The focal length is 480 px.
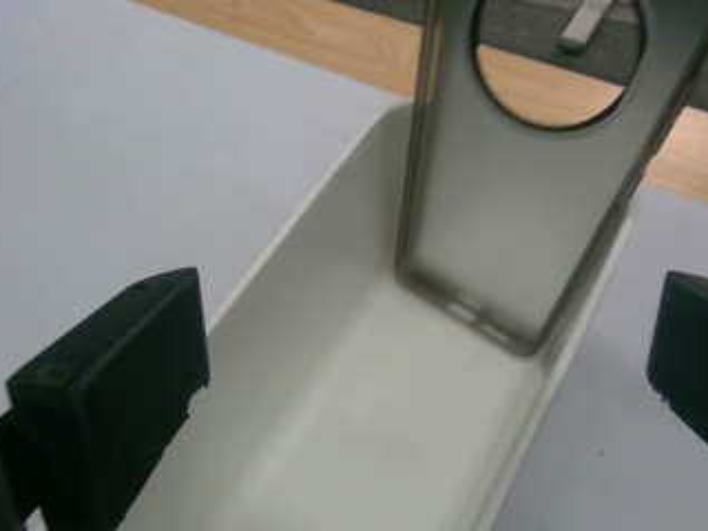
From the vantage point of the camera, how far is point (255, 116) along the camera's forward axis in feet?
1.09

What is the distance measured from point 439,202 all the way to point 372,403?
95 mm

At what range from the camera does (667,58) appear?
0.12 m

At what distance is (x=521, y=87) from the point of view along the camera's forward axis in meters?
0.34

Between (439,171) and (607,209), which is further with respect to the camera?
(439,171)

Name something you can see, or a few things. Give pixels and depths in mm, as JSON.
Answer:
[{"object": "phone case", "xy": [512, 233], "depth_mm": 188}, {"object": "bin", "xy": [357, 421], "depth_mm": 215}]

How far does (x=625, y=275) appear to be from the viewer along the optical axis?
0.776 feet

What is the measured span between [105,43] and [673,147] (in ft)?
1.42

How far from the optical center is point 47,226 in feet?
1.00

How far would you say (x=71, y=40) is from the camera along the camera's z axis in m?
0.41

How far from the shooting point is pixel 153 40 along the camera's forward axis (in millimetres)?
391

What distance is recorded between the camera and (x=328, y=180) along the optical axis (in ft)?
0.55

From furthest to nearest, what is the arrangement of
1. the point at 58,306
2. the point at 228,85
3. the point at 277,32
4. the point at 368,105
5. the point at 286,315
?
the point at 277,32
the point at 228,85
the point at 368,105
the point at 58,306
the point at 286,315

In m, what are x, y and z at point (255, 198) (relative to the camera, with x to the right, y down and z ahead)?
(-0.059, -0.041, 0.296)

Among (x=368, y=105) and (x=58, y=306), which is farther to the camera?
(x=368, y=105)

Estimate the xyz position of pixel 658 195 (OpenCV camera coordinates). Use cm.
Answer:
(17.0, -3.9, 25.8)

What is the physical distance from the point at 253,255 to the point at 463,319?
0.12m
